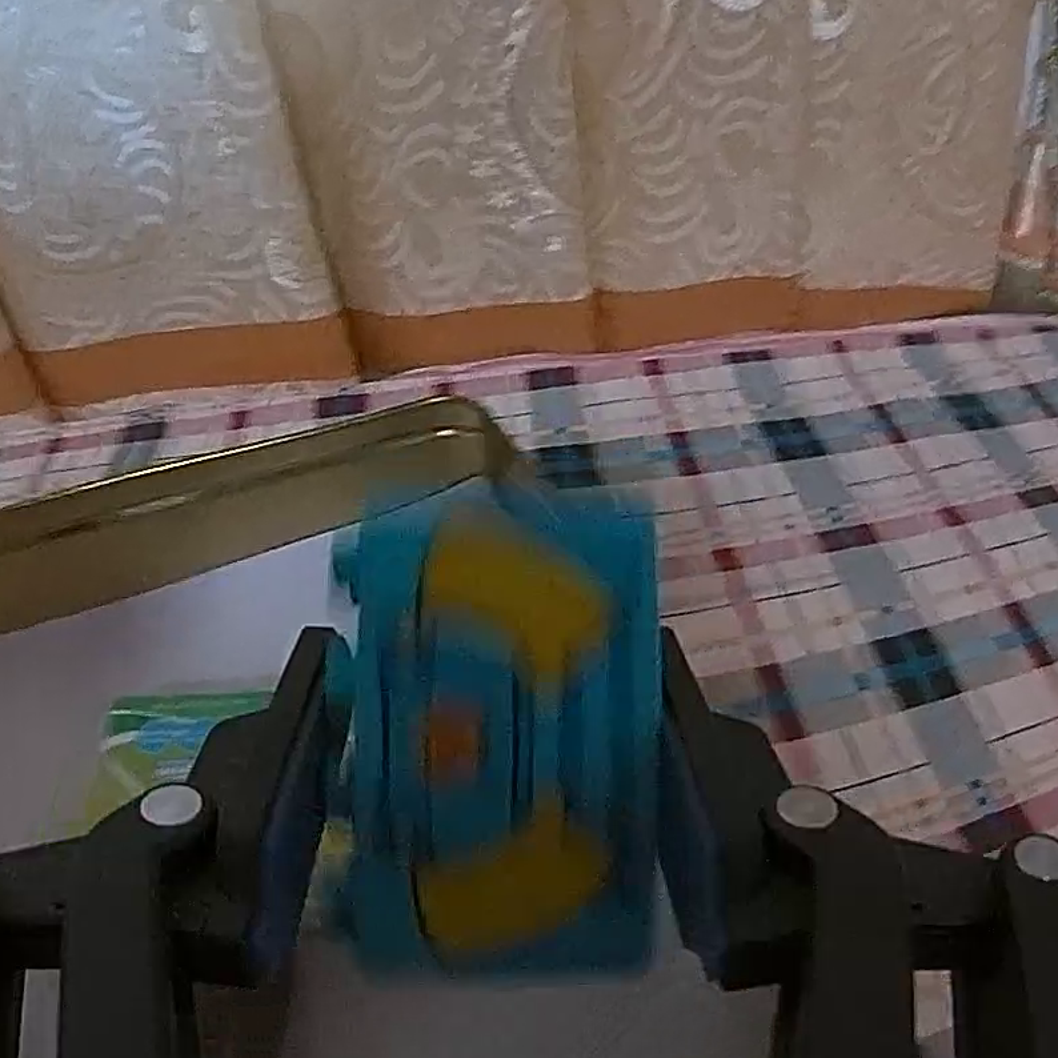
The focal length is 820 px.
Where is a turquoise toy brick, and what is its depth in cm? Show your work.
Location: (497, 684)
Edges: (351, 728), (659, 724)
Apparent span = sqrt((659 - 351)^2 + (728 - 724)^2) = 308 px
Physical span: about 3.7 cm
Depth = focal length * physical span / apparent span = 820 * 3.7 / 308 = 9.9 cm
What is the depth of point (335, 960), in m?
0.144
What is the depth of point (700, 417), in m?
0.301
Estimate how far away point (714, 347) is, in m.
0.339
